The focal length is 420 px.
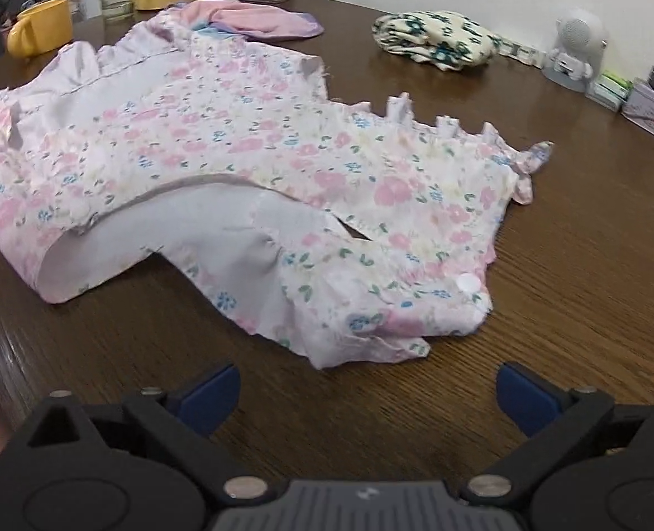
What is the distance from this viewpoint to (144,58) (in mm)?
426

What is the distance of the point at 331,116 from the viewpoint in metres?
0.321

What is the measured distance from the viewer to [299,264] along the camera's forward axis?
205 mm

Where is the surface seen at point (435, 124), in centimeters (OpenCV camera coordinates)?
(9.8, -13.0, 36.0)

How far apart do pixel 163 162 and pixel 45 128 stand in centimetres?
15.8

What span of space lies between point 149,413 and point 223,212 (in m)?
0.175

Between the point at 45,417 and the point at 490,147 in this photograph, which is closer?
the point at 45,417

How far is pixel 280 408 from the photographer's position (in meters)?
0.170

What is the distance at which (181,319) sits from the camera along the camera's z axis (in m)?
0.197

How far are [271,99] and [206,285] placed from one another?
21.7 centimetres

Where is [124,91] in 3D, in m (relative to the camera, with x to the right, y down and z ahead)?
(-0.211, -0.175, 0.365)

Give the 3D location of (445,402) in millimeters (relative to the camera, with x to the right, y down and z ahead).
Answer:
(52, 62, 176)

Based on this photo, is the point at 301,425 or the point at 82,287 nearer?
the point at 301,425

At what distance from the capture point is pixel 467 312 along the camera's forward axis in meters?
0.196

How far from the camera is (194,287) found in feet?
0.696

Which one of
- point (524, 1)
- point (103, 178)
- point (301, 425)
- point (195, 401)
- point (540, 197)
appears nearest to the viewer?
point (195, 401)

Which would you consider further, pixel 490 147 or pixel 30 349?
pixel 490 147

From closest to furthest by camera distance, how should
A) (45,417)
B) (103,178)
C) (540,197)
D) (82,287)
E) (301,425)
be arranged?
(45,417) → (301,425) → (82,287) → (103,178) → (540,197)

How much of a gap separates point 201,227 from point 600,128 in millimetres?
486

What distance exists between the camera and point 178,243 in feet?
0.719

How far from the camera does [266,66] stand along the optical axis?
394mm

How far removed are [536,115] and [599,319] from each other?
0.298 metres

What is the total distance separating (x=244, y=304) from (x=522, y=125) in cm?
35.0
